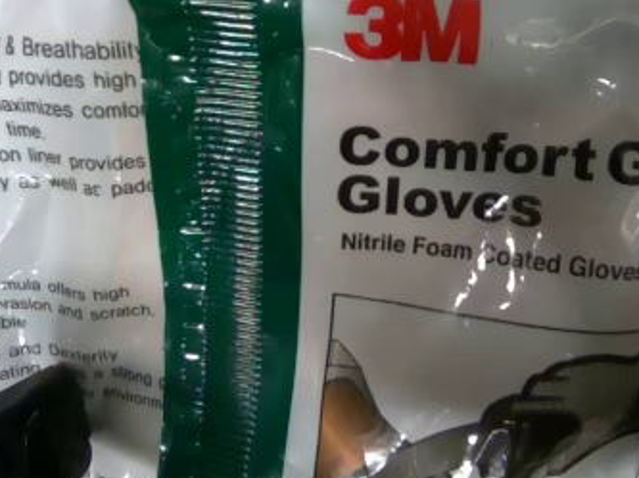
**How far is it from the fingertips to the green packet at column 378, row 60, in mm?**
Roughly 51 millimeters.

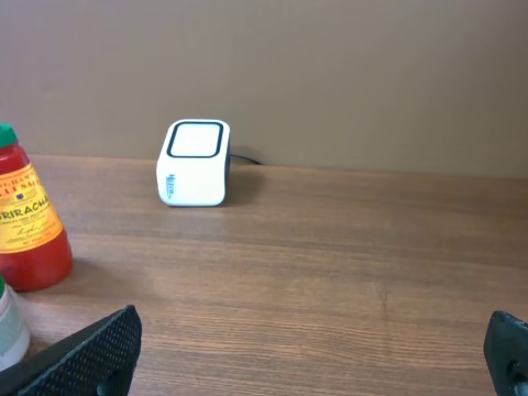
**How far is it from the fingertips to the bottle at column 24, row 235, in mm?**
Roughly 336 millimeters.

